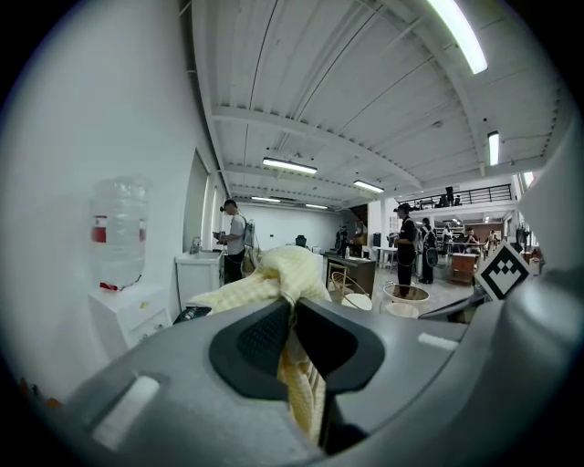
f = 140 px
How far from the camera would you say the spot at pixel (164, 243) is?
3.5 ft

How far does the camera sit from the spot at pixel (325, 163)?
10.1 ft

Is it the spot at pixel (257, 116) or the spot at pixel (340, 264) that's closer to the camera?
the spot at pixel (257, 116)

